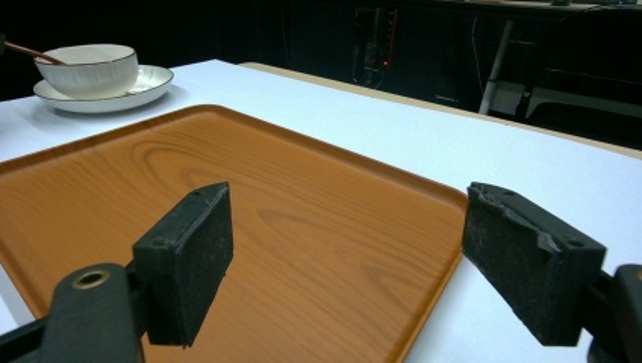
Q: Using depth, how far is point (259, 344) from point (332, 126)?
A: Roughly 11.8 in.
Q: Using depth, how far is point (494, 96) from point (548, 89)?
A: Roughly 8.5 in.
Q: Using depth, how far is point (143, 31) from point (371, 277)?
A: Roughly 43.5 in.
Q: Order point (332, 126) and point (259, 344) by distance to the camera: which is closest?
A: Point (259, 344) is in front.
Q: Which is the more distant of point (143, 31) and point (548, 89)?
A: Point (548, 89) is farther.
Q: Is point (494, 96) more remote from the camera than point (406, 183)? Reply YES or NO.
A: YES
Q: Report the depth value at point (371, 277).
A: Point (371, 277) sits about 8.4 in away.
